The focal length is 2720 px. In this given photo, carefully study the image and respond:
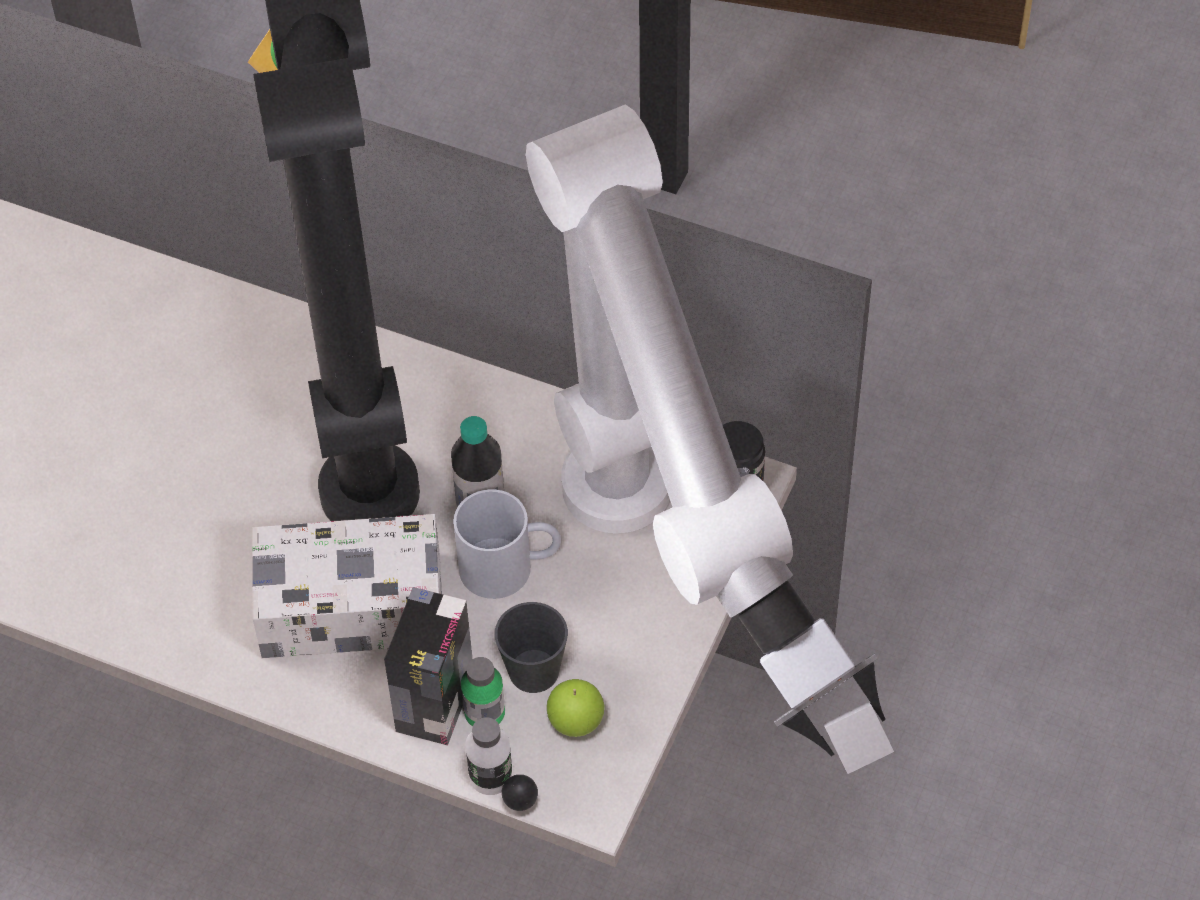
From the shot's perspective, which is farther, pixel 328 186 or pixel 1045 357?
pixel 1045 357

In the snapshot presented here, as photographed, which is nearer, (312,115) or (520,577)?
(312,115)

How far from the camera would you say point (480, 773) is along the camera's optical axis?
9.663 feet

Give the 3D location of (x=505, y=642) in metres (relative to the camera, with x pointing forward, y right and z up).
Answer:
(3.040, -0.105, -0.215)

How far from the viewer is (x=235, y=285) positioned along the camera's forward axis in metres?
3.397

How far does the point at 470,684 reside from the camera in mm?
2972

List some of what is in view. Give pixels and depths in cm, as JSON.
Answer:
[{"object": "mug", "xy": [496, 543], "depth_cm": 316.7}, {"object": "bottle", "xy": [475, 460], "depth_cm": 307.6}]

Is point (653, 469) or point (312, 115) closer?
point (312, 115)

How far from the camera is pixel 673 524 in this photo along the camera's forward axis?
2.701m

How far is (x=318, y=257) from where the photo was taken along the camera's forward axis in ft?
9.320

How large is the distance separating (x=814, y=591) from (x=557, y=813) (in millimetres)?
926

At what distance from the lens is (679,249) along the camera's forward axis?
3.315 metres

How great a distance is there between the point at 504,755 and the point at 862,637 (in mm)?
1239

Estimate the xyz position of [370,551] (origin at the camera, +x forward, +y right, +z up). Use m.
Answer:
(3.066, -0.258, -0.114)

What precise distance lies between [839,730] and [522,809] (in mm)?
417

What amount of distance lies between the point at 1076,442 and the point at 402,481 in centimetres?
145.6

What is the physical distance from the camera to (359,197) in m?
3.504

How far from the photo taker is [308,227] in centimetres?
281.1
